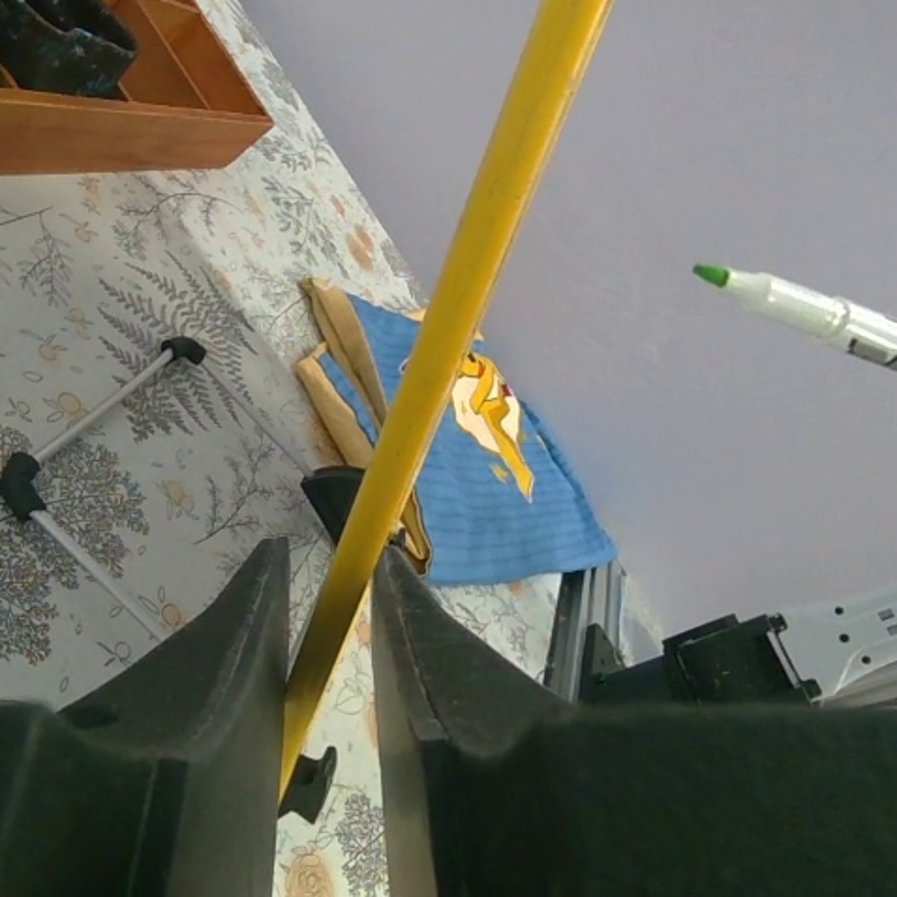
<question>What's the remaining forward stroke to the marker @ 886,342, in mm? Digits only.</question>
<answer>45</answer>
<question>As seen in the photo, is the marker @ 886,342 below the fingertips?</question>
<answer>no</answer>
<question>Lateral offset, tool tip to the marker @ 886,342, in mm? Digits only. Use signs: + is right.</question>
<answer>116</answer>
